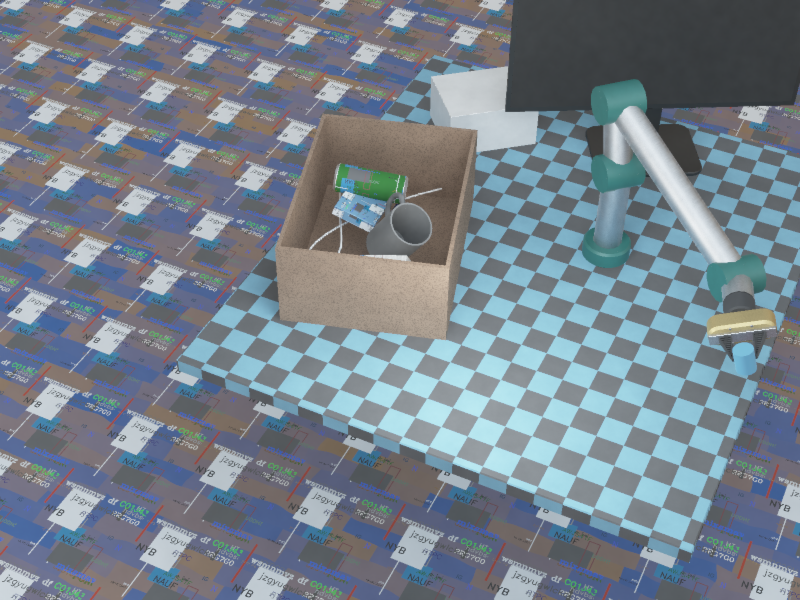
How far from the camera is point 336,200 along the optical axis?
263.7cm

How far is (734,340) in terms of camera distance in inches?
84.83

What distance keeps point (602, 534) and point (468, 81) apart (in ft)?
3.388

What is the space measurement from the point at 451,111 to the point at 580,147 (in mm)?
291

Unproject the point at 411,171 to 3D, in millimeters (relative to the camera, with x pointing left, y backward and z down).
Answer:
(-23, -2615, -252)

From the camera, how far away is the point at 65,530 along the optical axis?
2.937 metres

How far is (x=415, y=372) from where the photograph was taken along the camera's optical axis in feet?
7.552

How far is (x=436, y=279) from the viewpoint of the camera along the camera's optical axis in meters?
2.264

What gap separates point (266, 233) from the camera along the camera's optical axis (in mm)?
3676

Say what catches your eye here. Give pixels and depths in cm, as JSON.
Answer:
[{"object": "mug", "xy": [404, 225], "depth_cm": 241.5}, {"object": "box", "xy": [481, 108], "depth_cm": 270.5}]

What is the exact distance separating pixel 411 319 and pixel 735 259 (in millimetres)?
562

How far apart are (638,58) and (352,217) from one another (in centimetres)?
66.3

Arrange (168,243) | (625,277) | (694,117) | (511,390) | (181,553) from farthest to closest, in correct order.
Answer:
(694,117) → (168,243) → (181,553) → (625,277) → (511,390)

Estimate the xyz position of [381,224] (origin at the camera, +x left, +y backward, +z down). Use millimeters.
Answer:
(33, -2355, -133)

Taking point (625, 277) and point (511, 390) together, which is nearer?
point (511, 390)

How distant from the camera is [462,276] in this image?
8.145 feet

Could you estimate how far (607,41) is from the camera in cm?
257.2

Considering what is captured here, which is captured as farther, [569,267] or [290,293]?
[569,267]
